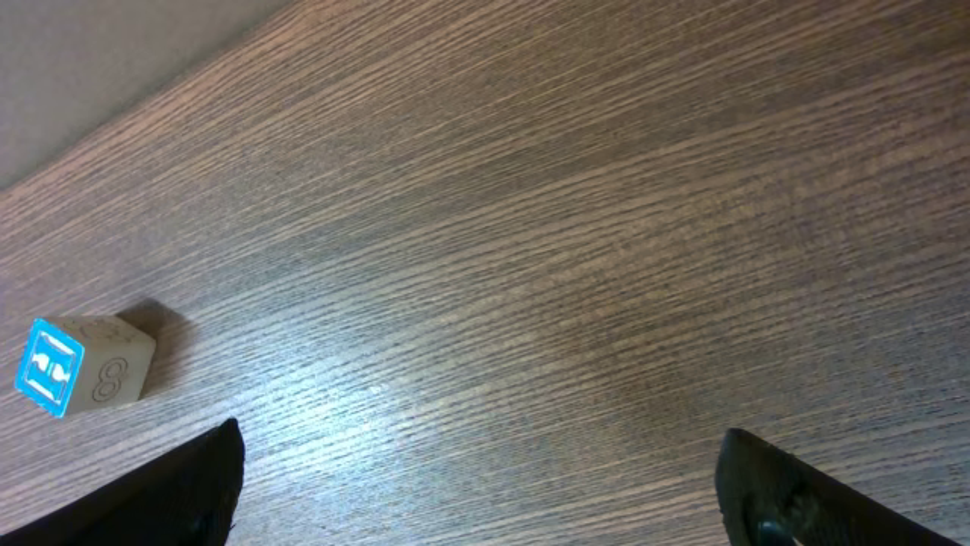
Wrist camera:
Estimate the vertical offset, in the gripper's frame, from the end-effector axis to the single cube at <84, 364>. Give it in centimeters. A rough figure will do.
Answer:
Down 3 cm
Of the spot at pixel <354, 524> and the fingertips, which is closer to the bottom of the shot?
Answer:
The spot at pixel <354, 524>
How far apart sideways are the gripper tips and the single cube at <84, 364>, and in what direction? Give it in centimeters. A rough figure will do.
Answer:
Left 14 cm
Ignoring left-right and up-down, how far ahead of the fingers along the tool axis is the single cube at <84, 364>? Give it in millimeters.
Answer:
Roughly 74 mm
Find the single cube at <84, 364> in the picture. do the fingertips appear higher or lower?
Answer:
Lower
